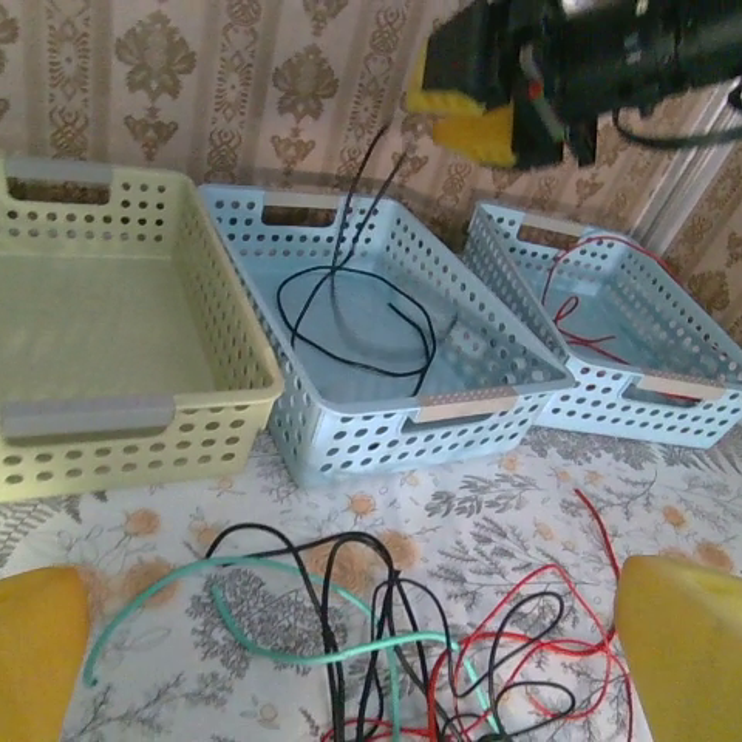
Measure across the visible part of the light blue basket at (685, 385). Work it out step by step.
Actual size ~ 32.4 cm
Edges: (473, 216), (700, 448)
Apparent size = sqrt((700 - 473)**2 + (448 - 216)**2) = 325 px
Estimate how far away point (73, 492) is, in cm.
34.3
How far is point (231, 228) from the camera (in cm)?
55.3
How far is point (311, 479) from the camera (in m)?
0.39
